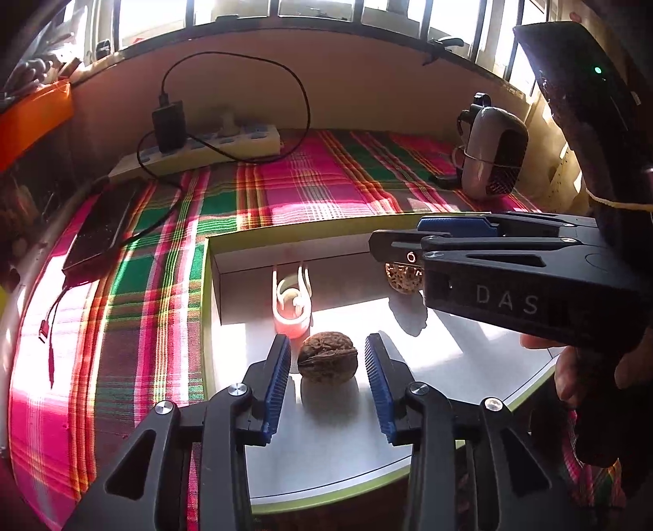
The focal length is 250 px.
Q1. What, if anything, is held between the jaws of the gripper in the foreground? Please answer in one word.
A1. Nothing

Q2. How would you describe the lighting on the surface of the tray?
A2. Bright light falls across parts of the tray, leaving strong highlights and distinct shadows.

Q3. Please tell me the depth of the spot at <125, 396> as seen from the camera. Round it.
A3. 0.10 meters

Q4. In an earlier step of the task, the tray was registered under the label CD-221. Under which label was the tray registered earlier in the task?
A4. CD-221

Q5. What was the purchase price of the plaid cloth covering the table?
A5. The price of the cloth cannot be determined from the photo.

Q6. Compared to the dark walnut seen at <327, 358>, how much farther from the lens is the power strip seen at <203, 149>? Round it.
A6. 0.15 meters

